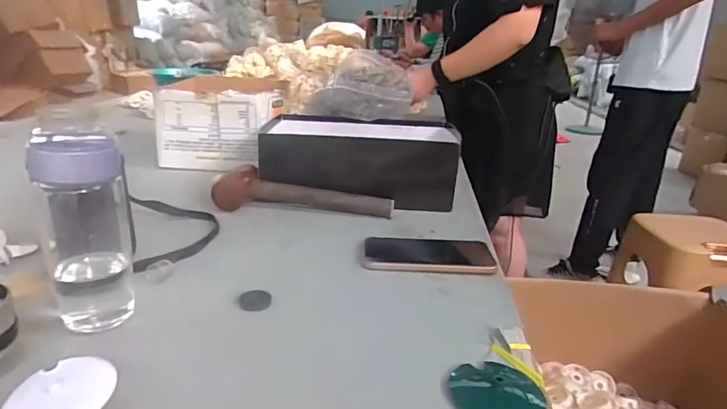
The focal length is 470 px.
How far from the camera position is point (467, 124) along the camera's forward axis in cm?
124.0

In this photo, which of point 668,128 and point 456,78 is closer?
point 456,78

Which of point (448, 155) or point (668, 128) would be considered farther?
point (668, 128)

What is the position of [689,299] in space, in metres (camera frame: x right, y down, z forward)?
(0.788, 0.231, 1.147)

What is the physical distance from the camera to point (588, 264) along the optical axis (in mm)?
1721

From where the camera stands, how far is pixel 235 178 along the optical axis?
72.0cm

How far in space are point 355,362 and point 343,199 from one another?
0.340m

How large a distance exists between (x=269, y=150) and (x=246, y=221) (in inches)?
5.14

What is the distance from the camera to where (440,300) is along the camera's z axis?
514 millimetres

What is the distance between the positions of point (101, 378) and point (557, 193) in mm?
2159

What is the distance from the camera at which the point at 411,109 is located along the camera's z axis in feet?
5.351

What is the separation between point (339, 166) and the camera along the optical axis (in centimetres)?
76.8

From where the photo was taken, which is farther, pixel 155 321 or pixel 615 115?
pixel 615 115

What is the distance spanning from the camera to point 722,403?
1.137 meters

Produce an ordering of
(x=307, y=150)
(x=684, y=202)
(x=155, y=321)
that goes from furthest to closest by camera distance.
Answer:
1. (x=684, y=202)
2. (x=307, y=150)
3. (x=155, y=321)

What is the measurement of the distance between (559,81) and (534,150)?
0.578 ft

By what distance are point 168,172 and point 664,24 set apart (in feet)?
4.664

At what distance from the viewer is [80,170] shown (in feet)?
1.307

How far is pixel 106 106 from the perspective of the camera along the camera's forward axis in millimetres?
1394

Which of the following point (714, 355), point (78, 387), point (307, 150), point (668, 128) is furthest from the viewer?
point (668, 128)

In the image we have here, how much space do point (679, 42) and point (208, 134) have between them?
4.424ft

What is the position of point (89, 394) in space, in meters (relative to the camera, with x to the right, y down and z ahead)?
(-0.204, 0.141, 0.348)

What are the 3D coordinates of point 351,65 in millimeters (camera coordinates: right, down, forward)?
(-23, -263, 891)
